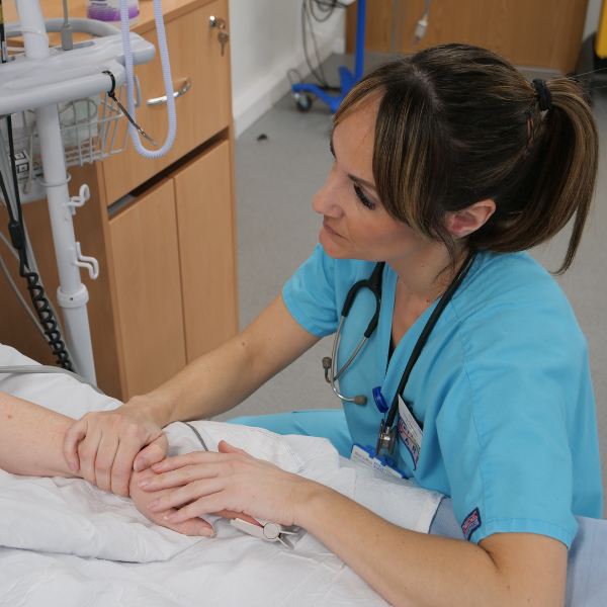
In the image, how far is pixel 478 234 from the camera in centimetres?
113

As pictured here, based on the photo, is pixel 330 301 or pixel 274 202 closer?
pixel 330 301

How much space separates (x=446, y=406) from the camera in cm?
100

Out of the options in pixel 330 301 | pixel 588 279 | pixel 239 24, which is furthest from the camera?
pixel 239 24

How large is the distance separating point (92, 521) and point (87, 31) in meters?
0.93

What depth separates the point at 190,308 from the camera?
6.76 ft

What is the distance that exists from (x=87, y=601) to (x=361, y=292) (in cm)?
73

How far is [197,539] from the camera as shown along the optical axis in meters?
0.96

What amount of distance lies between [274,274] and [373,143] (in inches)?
73.7

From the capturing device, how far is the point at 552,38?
184 inches

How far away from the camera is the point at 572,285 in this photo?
2836mm

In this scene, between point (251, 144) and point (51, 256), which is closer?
point (51, 256)

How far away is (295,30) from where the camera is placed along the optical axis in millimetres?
4477

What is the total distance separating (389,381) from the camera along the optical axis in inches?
48.3

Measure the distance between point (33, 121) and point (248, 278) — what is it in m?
1.59

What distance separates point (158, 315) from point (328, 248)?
0.91m

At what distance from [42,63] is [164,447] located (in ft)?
2.10

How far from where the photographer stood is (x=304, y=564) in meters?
0.91

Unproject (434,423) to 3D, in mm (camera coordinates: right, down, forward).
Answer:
(197, 180, 1074)

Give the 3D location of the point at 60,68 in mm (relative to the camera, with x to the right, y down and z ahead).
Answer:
(-391, -378, 1148)

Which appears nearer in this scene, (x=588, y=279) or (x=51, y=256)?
(x=51, y=256)

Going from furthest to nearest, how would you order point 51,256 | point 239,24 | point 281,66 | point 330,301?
point 281,66 > point 239,24 > point 51,256 > point 330,301

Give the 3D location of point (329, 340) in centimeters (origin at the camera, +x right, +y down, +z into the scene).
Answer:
(9, 13, 255)
